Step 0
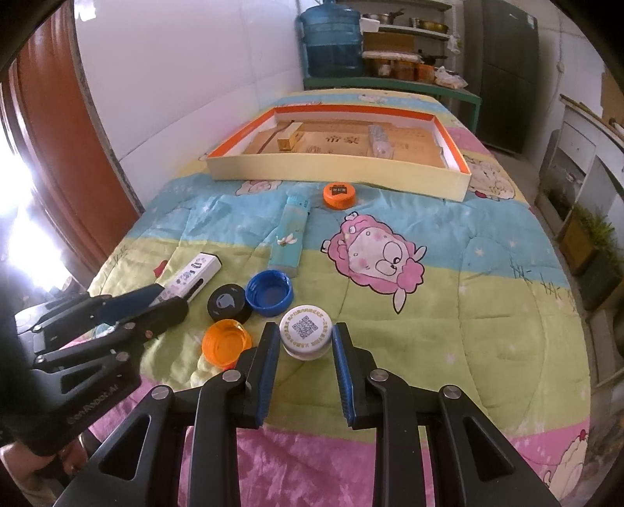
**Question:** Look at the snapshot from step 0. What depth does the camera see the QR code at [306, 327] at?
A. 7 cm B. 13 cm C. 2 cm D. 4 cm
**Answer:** B. 13 cm

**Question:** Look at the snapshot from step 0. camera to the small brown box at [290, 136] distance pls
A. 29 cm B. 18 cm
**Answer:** A. 29 cm

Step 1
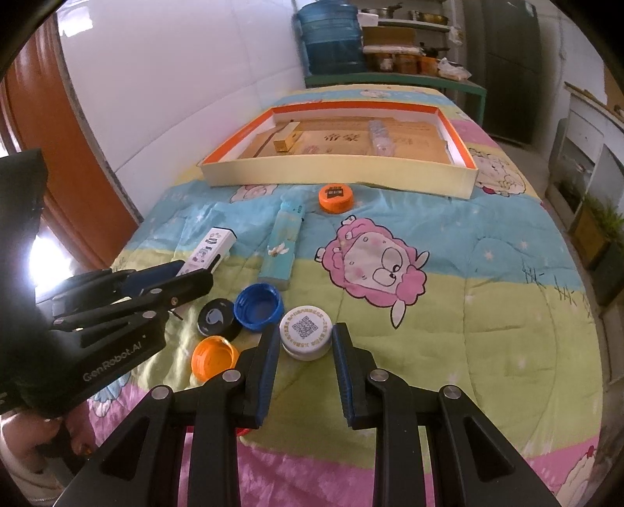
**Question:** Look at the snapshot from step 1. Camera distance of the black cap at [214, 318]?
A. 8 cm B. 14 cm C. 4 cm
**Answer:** B. 14 cm

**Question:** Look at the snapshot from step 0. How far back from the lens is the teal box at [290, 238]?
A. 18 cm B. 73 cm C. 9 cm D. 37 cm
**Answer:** A. 18 cm

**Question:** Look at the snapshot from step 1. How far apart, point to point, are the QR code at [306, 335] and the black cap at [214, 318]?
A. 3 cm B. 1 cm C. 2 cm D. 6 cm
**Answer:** D. 6 cm

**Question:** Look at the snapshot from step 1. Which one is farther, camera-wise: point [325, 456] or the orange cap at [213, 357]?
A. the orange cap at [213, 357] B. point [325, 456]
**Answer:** A. the orange cap at [213, 357]

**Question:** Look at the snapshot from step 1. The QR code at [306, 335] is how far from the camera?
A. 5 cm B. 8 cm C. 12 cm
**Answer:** C. 12 cm

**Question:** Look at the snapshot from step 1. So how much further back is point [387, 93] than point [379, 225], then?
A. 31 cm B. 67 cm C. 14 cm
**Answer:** A. 31 cm

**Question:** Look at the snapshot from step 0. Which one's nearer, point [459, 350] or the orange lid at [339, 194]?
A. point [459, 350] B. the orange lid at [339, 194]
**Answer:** A. point [459, 350]

